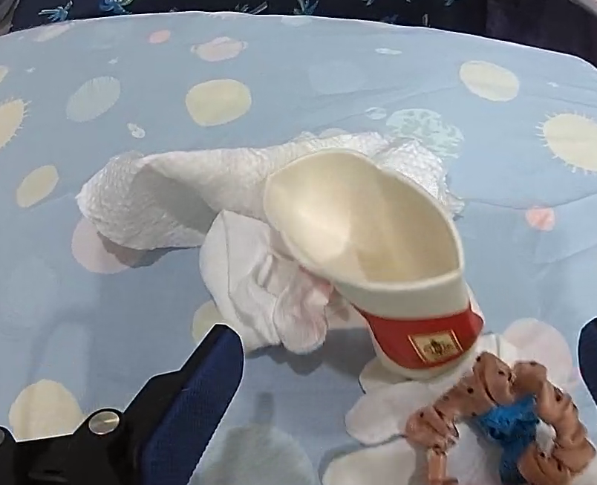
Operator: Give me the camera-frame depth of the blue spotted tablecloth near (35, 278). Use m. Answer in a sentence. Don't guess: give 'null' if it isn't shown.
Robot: From the look of it, the blue spotted tablecloth near (35, 278) is 0.228m from the camera.
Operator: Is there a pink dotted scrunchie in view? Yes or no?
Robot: yes
